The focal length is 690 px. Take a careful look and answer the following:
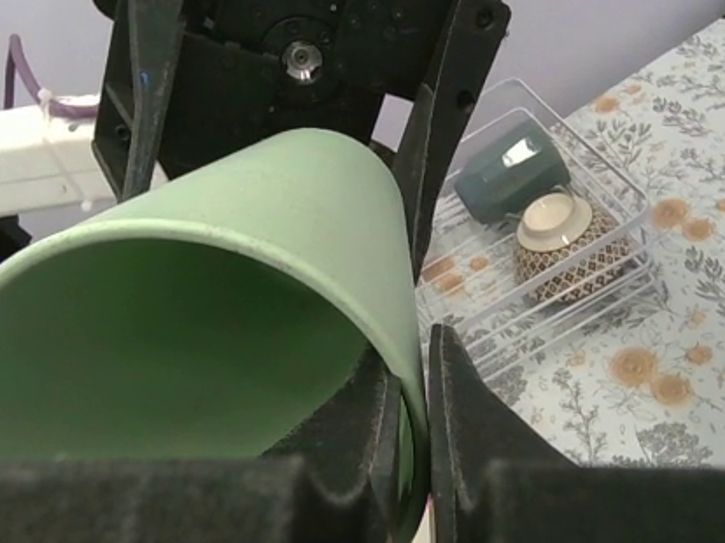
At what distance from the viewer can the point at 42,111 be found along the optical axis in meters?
0.412

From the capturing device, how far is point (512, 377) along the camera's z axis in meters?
0.639

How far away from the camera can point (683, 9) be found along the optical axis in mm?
855

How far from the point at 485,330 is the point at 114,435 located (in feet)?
1.883

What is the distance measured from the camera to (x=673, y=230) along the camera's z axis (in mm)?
648

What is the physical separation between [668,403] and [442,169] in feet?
1.299

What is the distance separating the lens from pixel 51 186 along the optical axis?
0.422 m

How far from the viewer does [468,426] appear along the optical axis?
0.291ft

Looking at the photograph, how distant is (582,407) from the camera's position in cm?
57.8

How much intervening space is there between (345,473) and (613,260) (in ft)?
1.916

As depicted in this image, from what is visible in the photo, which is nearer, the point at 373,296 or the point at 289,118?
the point at 373,296

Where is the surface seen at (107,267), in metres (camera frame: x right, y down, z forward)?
(-0.053, -0.001, 0.150)

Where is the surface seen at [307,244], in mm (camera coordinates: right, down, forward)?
(-9, -5, 114)

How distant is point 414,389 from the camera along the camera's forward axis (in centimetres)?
11.2

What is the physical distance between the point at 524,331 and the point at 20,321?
1.916ft

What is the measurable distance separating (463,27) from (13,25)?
58.5cm

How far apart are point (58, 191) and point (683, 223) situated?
0.542 meters

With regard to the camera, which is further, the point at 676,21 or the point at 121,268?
the point at 676,21

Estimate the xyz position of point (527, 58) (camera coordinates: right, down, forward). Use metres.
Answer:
(0.210, -0.270, 0.850)

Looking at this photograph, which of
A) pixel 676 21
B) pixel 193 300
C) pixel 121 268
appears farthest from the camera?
pixel 676 21

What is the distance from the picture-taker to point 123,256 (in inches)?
6.09

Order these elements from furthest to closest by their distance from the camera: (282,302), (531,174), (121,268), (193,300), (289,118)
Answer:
(531,174), (289,118), (282,302), (193,300), (121,268)

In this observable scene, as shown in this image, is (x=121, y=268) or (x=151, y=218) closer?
(x=151, y=218)
